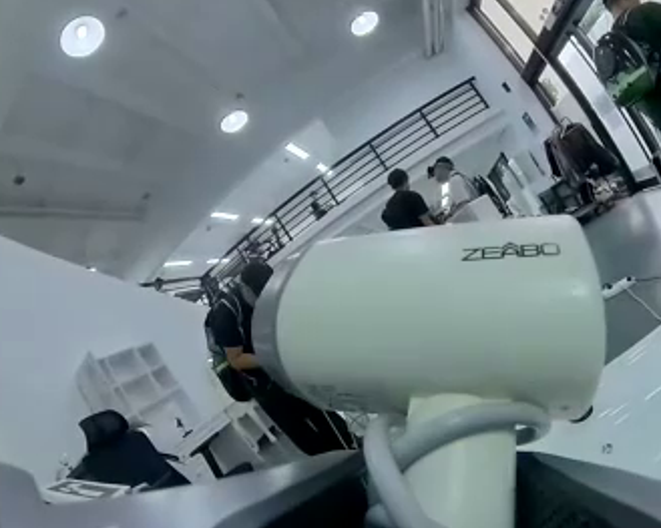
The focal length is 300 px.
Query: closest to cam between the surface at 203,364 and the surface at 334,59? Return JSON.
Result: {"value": "surface at 203,364"}
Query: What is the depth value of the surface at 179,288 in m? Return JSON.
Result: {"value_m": 8.04}
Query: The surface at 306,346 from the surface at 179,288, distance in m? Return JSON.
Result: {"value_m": 8.86}
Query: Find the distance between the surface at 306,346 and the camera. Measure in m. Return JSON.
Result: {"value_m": 0.09}
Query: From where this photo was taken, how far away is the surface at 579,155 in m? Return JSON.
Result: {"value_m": 3.14}
